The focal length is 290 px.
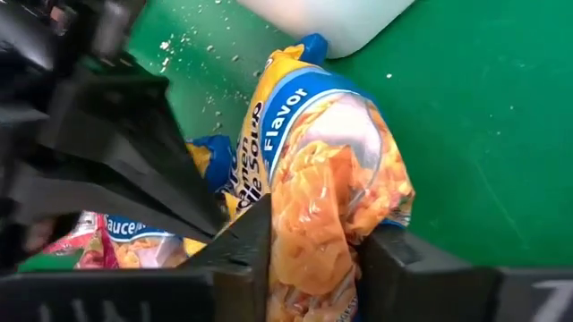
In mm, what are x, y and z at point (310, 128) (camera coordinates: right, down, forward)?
(8, -10, 86)

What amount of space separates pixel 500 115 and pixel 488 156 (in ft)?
0.053

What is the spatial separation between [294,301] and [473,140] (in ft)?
0.295

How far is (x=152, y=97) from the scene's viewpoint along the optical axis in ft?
0.443

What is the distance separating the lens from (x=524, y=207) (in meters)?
0.097

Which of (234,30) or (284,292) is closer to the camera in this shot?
(284,292)

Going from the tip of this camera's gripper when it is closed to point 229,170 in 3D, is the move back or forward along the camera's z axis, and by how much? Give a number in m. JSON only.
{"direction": "forward", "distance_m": 0.040}

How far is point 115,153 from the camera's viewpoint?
120 mm

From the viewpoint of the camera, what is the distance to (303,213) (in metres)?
0.075

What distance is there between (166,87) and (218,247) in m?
0.102

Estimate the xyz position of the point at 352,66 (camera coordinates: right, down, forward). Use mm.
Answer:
(37, -51, 157)

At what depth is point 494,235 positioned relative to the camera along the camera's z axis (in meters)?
0.100

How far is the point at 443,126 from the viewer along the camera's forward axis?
12.0 cm

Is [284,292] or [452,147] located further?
[452,147]

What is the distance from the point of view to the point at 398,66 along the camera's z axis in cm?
14.0

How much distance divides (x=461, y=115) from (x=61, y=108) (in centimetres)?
15.5

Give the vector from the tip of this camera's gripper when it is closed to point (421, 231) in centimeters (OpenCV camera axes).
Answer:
(4.3, 0.9, 0.5)

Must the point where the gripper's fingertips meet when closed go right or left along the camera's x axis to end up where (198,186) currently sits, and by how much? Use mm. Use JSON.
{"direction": "left", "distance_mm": 49}

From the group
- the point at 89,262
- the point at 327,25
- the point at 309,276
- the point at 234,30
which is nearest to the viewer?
the point at 309,276

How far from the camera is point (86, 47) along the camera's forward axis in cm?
11.6

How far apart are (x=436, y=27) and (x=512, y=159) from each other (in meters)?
0.069

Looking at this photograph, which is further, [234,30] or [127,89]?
[234,30]

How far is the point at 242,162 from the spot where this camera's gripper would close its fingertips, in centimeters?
3.9

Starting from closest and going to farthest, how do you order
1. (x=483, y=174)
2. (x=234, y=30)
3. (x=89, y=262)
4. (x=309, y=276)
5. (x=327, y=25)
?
(x=309, y=276)
(x=483, y=174)
(x=327, y=25)
(x=89, y=262)
(x=234, y=30)

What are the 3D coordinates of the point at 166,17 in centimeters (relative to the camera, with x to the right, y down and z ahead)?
(-14.2, -17.4, 35.1)

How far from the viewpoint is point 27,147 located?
4.52 inches

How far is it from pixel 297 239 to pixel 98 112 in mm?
93
